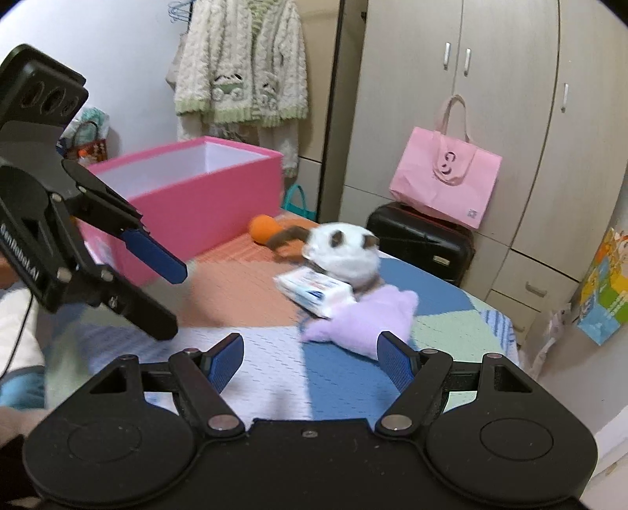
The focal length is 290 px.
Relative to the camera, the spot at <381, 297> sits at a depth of 0.287 m.
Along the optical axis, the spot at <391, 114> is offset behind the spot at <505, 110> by 0.232 m.
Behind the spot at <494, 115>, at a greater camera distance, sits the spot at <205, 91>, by 0.116 m.
